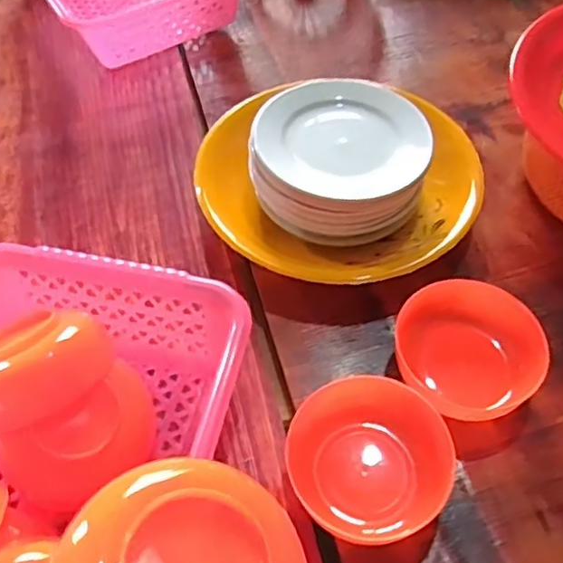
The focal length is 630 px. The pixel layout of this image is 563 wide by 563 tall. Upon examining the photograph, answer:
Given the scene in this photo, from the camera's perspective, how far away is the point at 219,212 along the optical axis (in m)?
0.539

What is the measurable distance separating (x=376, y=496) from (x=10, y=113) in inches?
20.64

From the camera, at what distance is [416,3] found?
800 mm

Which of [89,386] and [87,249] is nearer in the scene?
[89,386]

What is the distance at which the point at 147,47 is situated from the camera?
2.266 feet

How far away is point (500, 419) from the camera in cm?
44.3

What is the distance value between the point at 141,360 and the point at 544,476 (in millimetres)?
298

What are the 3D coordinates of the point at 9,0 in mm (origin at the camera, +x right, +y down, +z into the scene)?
(-341, -353, 784)

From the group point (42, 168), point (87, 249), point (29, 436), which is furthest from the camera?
point (42, 168)

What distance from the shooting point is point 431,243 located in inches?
19.99

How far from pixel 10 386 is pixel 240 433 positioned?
156 mm

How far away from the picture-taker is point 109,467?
0.402 meters

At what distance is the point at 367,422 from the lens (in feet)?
1.382

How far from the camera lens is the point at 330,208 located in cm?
48.7

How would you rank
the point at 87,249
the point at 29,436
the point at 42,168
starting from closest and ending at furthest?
the point at 29,436 → the point at 87,249 → the point at 42,168

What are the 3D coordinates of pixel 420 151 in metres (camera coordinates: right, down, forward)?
(0.111, -0.104, 0.498)

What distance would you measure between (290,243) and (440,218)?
0.428ft

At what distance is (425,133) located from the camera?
0.513 m

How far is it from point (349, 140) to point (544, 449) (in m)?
0.274

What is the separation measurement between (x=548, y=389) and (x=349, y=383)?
0.498 feet

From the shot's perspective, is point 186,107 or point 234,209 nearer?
point 234,209

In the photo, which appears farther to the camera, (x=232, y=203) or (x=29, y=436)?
(x=232, y=203)

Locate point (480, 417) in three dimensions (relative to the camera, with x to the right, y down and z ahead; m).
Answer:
(0.137, 0.094, 0.432)
